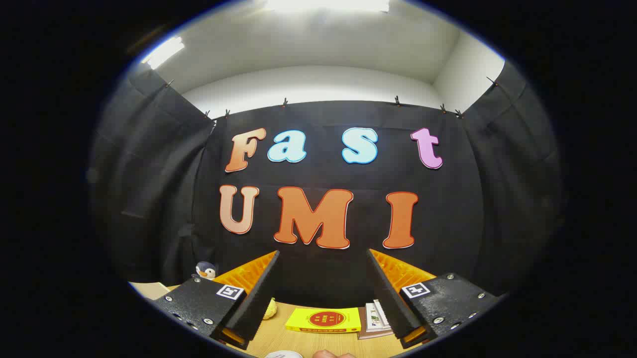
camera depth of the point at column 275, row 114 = 41.0 in
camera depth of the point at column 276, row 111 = 41.5 in
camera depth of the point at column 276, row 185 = 33.2 in
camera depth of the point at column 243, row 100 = 50.5 in
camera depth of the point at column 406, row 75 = 57.1 in
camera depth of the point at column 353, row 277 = 24.8 in
